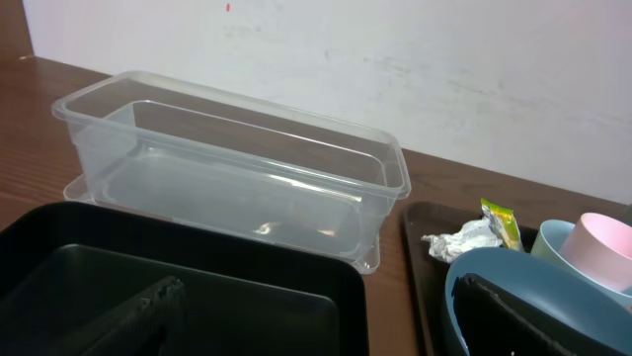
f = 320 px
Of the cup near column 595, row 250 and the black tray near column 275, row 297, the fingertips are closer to the black tray.
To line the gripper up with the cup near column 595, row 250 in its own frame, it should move 28.2 cm to the right and 13.6 cm down.
